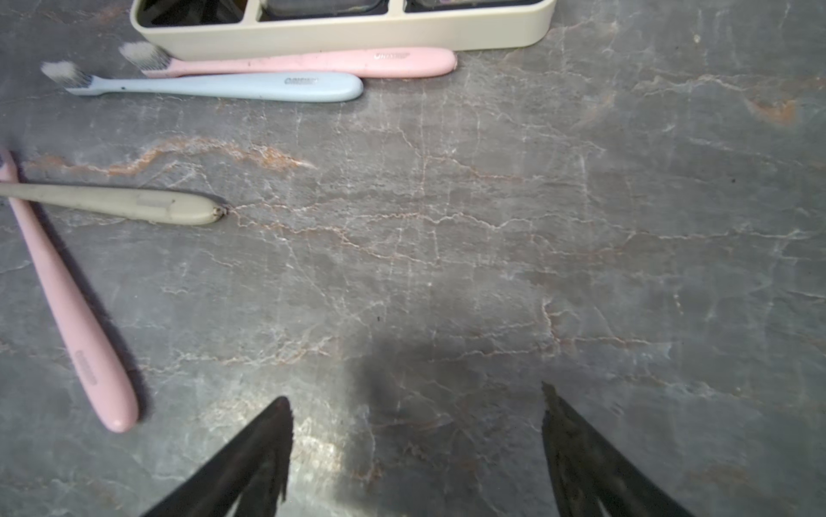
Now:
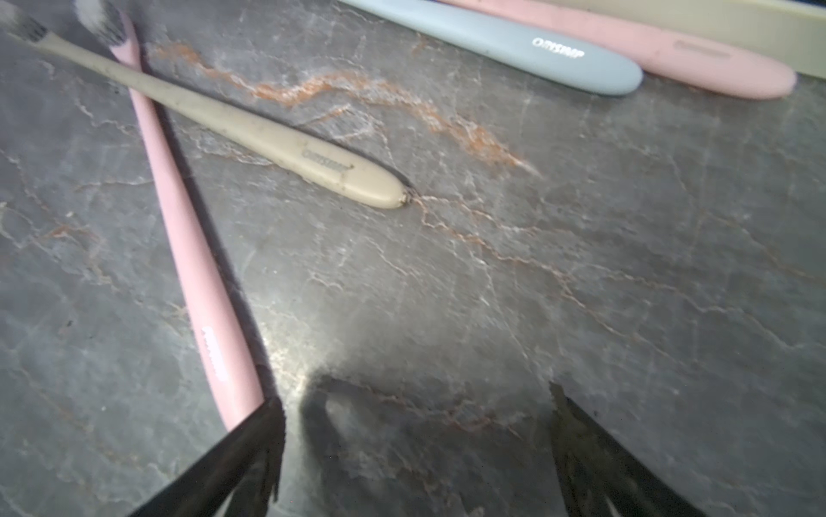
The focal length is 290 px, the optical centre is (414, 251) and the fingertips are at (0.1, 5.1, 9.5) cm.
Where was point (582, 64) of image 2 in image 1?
[321, 86]
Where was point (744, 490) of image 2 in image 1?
[486, 337]
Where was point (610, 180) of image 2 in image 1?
[362, 155]
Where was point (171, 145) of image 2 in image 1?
[47, 229]
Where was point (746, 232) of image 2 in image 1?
[455, 161]
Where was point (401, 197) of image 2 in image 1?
[213, 211]
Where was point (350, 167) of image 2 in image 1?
[172, 202]
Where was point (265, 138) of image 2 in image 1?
[108, 200]
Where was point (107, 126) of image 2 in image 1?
out of view
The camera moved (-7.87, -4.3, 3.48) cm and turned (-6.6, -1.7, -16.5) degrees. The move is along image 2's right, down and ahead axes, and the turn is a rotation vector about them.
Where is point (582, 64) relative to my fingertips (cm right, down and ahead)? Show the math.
In image 1: (321, 86)
Lens distortion: small
Without the rotation = (321, 86) rotated by (6.6, 1.7, 16.5) degrees = (382, 20)
Disparity in x = 382 - 582 = -200 px
Pixels from centre = 382 - 414 = -32 px
Depth = (focal length * move right - pixels from centre * move ahead) / disparity = (290 * (-7.87) - (-32) * 3.48) / (-200) = (-2282.3 - (-111.36)) / (-200) = -2170.94 / (-200) = 10.9 cm
Right of the camera ≈ 6.4 cm
Down from the camera ≈ -6.6 cm
Offset = (right, down, depth) - fingertips = (6.4, -6.6, 10.9) - (0.1, 5.1, 9.5) = (6.3, -11.7, 1.4) cm
Between the fingers? no
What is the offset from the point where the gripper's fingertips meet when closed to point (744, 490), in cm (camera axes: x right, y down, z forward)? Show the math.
In image 1: (486, 337)
Lens distortion: small
Without the rotation = (486, 337) rotated by (6.6, 1.7, 16.5) degrees = (471, 320)
Disparity in x = 471 - 744 = -273 px
Pixels from centre = 471 - 414 = 57 px
Depth = (focal length * move right - pixels from centre * move ahead) / disparity = (290 * (-7.87) - 57 * 3.48) / (-273) = (-2282.3 - 198.36) / (-273) = -2480.66 / (-273) = 9.1 cm
Right of the camera ≈ 10.3 cm
Down from the camera ≈ 7.0 cm
Offset = (right, down, depth) - fingertips = (10.3, 7.0, 9.1) - (0.1, 5.1, 9.5) = (10.2, 1.9, -0.4) cm
Between the fingers? no
